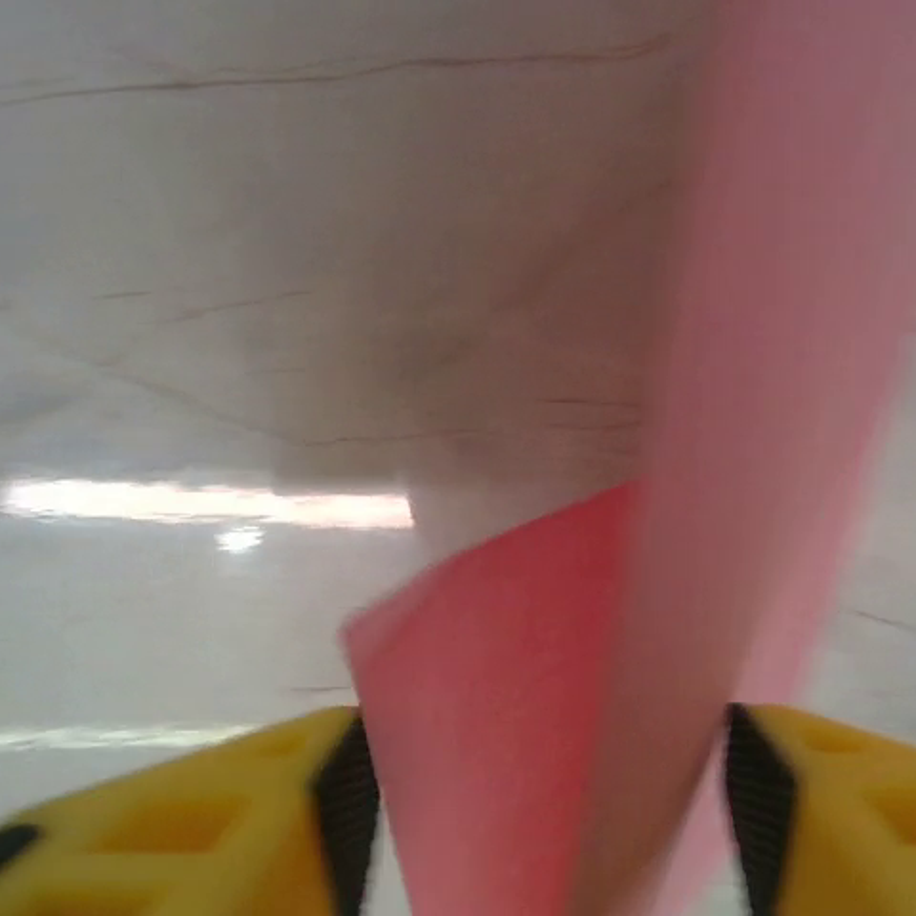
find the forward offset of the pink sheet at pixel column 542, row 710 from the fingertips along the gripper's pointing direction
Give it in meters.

0.03 meters along the approach axis.

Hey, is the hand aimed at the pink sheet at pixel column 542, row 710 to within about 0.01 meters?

no

